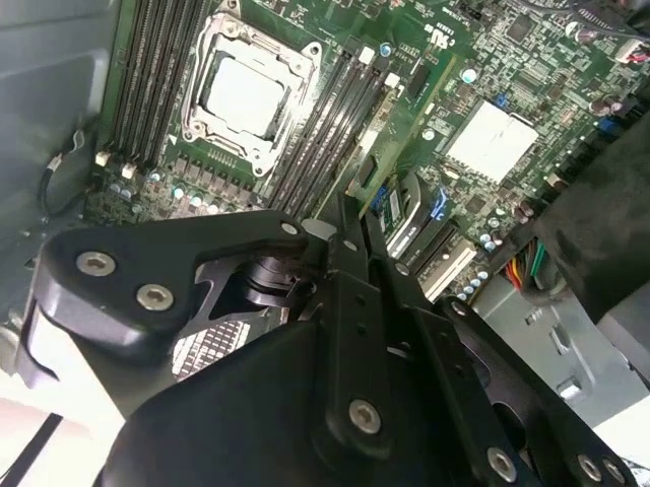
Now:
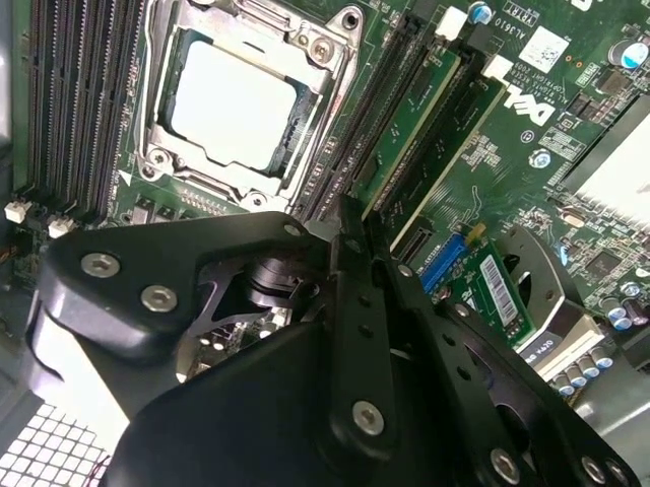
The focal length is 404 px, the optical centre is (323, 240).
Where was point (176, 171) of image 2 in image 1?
[206, 136]
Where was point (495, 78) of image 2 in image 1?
[390, 85]
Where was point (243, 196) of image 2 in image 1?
[248, 153]
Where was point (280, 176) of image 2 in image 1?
[272, 140]
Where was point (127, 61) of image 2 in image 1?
[182, 67]
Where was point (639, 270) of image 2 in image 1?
[497, 210]
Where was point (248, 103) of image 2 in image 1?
[254, 95]
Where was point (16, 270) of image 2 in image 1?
[88, 204]
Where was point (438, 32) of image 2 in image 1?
[360, 59]
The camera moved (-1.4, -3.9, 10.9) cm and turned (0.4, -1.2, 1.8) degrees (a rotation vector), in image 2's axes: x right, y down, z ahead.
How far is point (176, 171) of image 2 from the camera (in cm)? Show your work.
In image 1: (206, 136)
Lens distortion: small
With the camera's turn undone = (206, 136) rotated by (-0.4, 1.2, -1.8) degrees = (212, 143)
Disparity in x = 212 - 176 = 36 px
Pixels from centre = 212 - 323 = -111 px
Depth = (focal length * move right - pixels from centre * move ahead) / disparity = (404 * (-1.4) - (-111) * 10.9) / 36 = (-565.6 - (-1209.9)) / 36 = 644.3 / 36 = 17.9 cm
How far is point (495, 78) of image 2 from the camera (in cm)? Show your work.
In image 1: (390, 85)
Lens distortion: small
With the camera's turn undone = (390, 85) rotated by (-0.4, 1.2, -1.8) degrees = (394, 86)
Disparity in x = 394 - 495 = -101 px
Pixels from centre = 394 - 323 = 71 px
Depth = (focal length * move right - pixels from centre * move ahead) / disparity = (404 * (-1.4) - 71 * 10.9) / (-101) = (-565.6 - 773.9) / (-101) = -1339.5 / (-101) = 13.3 cm
